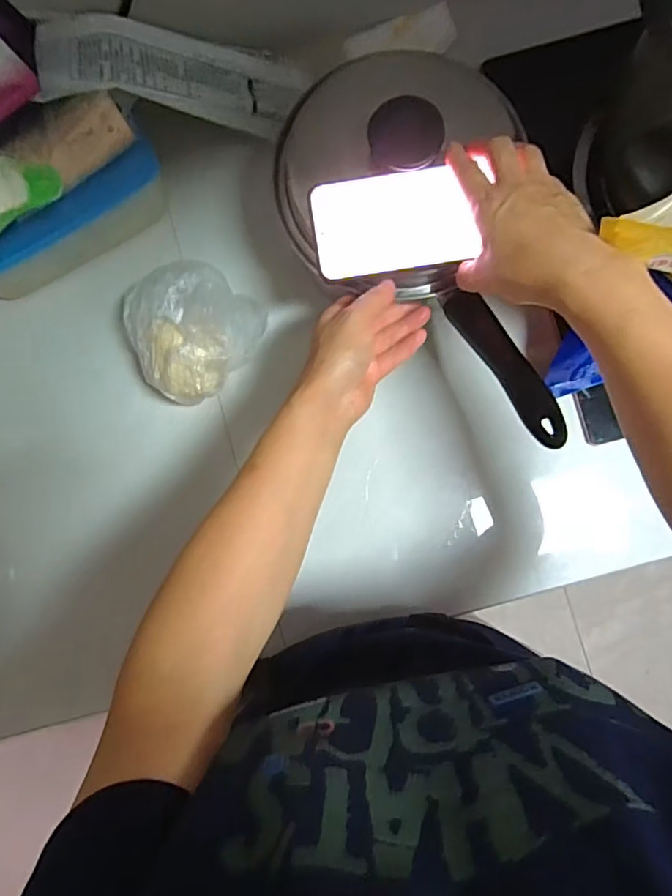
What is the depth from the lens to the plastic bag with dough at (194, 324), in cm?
50.0
